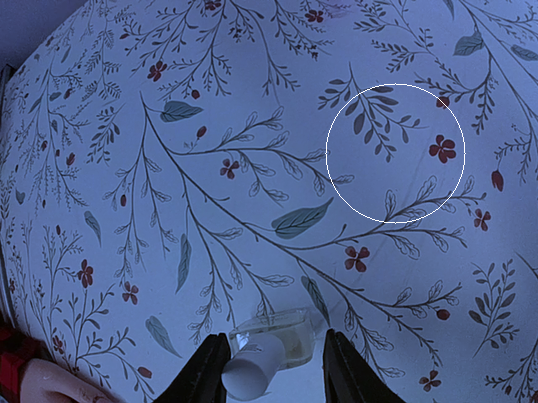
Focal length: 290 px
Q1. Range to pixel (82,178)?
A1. 19.3 cm.

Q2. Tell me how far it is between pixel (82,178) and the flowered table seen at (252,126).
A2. 14.2 cm.

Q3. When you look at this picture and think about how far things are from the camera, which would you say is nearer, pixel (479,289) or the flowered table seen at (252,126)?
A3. Pixel (479,289).

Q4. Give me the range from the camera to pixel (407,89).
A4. 15.1 cm.

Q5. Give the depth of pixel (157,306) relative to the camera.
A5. 15.8 cm.

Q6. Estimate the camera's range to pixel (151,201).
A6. 17.3 cm.

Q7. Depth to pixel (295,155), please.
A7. 15.8 cm.

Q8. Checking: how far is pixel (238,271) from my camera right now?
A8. 15.2 cm.

